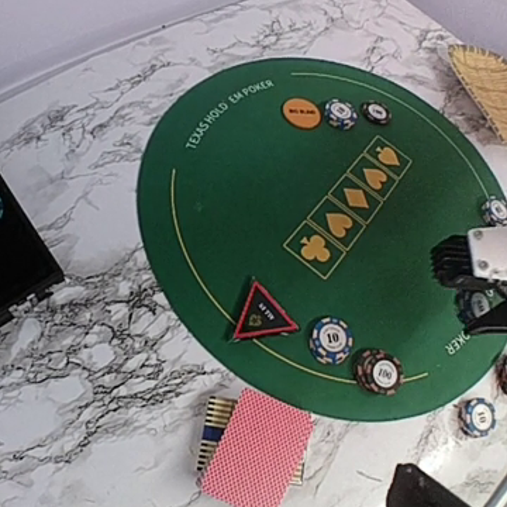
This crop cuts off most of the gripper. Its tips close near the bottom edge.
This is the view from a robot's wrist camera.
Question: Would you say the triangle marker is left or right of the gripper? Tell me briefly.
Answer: Confirmed: right.

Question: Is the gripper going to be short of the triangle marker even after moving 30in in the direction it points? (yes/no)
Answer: no

